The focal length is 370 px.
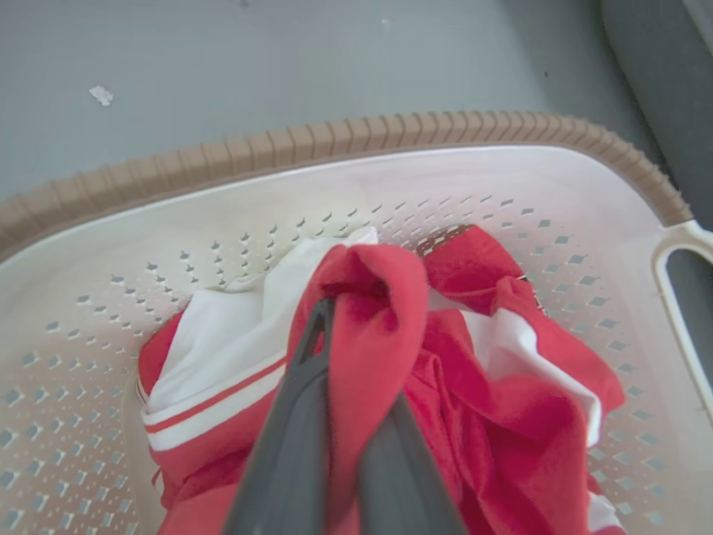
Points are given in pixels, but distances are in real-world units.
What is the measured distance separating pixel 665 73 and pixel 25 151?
528mm

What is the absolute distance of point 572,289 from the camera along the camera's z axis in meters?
0.20

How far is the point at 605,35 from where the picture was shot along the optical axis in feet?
1.32

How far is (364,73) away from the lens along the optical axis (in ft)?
0.87

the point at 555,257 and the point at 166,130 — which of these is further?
the point at 166,130

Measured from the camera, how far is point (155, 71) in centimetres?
26.5

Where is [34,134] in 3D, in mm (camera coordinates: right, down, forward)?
(-238, -98, 250)

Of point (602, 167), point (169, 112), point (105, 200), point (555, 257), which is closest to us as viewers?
point (105, 200)

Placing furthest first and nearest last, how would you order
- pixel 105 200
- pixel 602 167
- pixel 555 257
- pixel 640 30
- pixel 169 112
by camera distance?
pixel 640 30
pixel 169 112
pixel 555 257
pixel 602 167
pixel 105 200

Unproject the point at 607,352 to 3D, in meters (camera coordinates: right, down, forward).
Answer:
(0.131, 0.044, 0.192)

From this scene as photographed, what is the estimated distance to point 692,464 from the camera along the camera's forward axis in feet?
0.54

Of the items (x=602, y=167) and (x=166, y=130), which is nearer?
(x=602, y=167)

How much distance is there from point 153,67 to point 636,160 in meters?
0.32

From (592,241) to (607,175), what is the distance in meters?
0.04

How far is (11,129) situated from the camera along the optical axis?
0.25 metres

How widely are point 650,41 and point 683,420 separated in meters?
0.33

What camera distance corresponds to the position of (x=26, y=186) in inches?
9.49

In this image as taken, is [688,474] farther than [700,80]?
No

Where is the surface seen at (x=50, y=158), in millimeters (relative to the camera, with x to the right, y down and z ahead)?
(-223, -80, 250)

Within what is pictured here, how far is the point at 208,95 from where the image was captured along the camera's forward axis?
252 mm

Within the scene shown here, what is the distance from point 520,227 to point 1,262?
0.718ft

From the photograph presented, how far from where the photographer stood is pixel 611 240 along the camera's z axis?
0.573ft

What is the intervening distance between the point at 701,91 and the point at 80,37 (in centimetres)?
52.2
